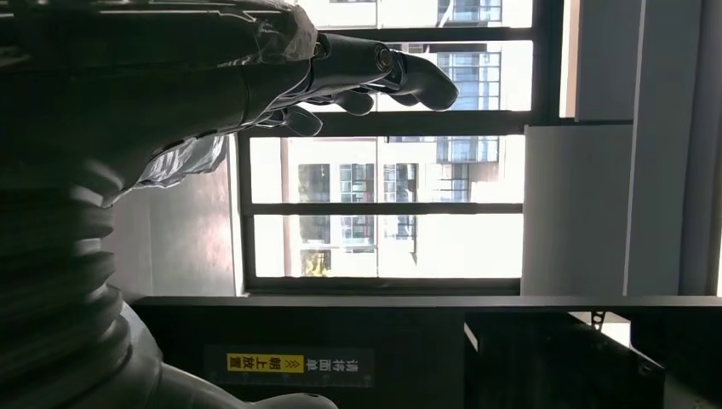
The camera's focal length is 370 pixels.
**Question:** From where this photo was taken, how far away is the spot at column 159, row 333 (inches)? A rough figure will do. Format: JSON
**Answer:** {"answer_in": 18}

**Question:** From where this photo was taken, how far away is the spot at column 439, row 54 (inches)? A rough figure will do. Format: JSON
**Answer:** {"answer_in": 94}

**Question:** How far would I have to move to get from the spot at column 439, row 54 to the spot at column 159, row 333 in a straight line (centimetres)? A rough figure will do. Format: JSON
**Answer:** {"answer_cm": 239}

